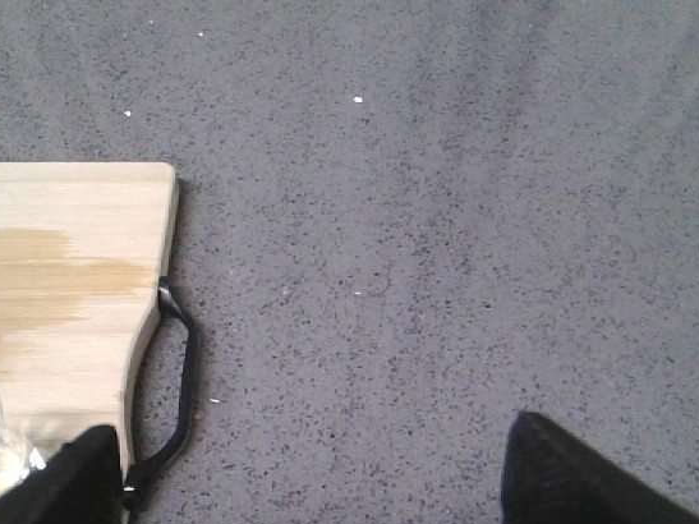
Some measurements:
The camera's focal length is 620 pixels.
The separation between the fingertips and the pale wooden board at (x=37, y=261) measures 24.7 cm.
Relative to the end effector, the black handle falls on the left.
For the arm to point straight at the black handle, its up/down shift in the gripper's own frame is 8.8 cm down.
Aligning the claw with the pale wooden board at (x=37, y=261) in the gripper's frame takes 13.8 cm left and 2.5 cm down.
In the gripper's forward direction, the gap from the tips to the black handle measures 11.7 cm.
